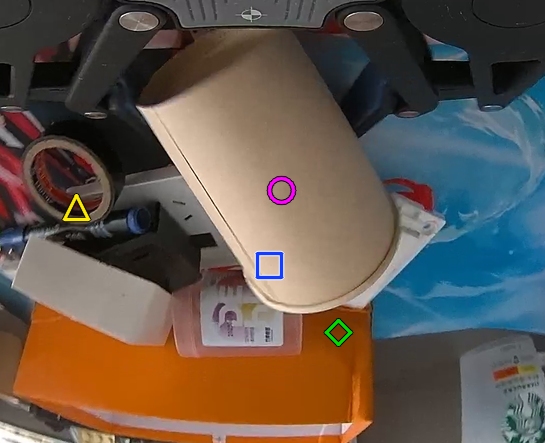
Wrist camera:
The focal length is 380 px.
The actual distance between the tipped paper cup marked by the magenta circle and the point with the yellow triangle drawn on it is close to 0.131 m.
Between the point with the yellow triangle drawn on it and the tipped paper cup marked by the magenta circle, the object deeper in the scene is the point with the yellow triangle drawn on it.
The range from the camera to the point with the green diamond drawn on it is 0.270 m.
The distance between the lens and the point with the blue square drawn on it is 0.125 m.
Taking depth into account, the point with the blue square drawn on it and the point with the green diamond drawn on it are 0.168 m apart.
